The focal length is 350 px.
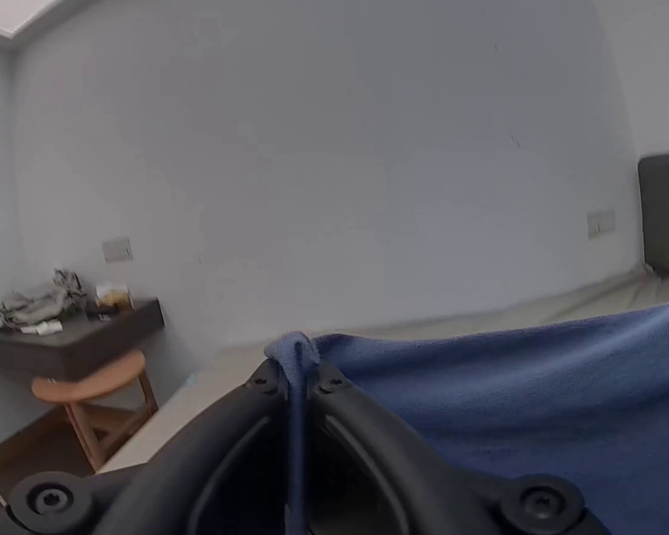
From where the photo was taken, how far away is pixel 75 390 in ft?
2.816

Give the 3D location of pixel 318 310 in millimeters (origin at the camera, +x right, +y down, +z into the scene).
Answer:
(-63, 175, 1403)

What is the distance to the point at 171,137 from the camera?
4.238ft

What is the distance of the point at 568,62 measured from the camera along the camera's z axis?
3.632 ft

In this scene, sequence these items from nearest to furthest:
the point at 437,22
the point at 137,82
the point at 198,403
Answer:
1. the point at 198,403
2. the point at 437,22
3. the point at 137,82

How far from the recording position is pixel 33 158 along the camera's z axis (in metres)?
1.353

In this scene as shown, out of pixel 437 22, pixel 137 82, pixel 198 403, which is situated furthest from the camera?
pixel 137 82

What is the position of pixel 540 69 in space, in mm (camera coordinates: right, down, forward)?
(899, -781, 1129)

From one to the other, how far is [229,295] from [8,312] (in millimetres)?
1019

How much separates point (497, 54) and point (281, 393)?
1528 millimetres

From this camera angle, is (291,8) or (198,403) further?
(291,8)

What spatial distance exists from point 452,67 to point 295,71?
63.4 cm

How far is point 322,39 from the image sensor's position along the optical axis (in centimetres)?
116.8

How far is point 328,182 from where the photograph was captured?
129.3 cm

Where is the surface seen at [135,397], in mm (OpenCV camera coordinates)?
(-1000, 717, 1530)

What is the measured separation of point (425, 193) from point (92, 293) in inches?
64.89

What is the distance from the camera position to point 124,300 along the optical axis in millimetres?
1284

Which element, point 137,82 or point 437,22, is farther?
point 137,82

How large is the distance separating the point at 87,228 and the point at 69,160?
1.220 feet

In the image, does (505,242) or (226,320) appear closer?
(505,242)

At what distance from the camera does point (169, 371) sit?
152.9cm

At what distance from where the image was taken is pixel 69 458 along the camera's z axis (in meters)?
1.274

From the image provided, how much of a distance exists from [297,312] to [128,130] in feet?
3.691
